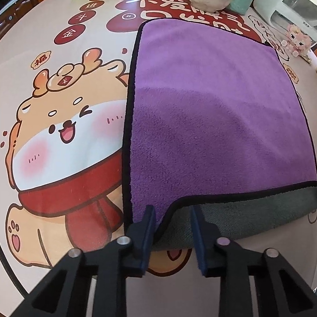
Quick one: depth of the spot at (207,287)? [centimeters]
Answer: 12.4
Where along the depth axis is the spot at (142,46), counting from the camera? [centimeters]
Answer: 18.0
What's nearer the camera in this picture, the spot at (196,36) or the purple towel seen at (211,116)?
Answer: purple towel seen at (211,116)
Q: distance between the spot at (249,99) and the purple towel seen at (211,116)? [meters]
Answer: 0.071
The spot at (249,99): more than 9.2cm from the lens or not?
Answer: yes
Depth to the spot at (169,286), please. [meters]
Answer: 0.122
